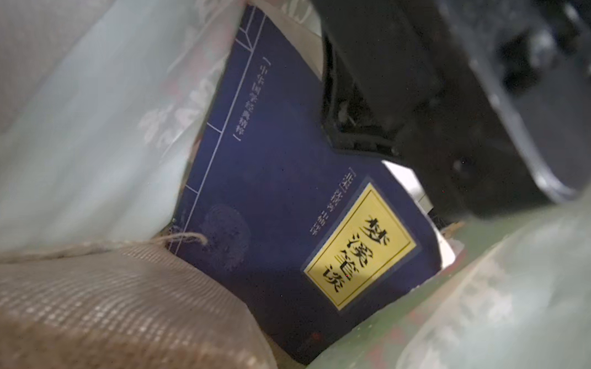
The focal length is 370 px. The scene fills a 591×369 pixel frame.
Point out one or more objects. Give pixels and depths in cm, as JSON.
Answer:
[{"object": "navy book", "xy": [299, 220], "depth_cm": 18.8}]

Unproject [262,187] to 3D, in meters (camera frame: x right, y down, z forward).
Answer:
(-0.015, 0.001, 0.194)

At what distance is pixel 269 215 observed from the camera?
7.75 inches

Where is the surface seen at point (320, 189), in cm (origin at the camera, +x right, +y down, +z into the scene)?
(1.4, 0.2, 17.9)

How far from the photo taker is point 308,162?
7.00 inches

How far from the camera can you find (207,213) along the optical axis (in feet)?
0.70

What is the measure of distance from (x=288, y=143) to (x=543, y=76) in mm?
135

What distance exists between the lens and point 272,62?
172 millimetres

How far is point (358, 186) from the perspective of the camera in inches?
6.59

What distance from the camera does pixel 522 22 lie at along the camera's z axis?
0.05 metres

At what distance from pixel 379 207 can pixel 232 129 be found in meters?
0.08

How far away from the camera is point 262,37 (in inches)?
6.64

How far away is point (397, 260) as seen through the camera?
0.17 metres
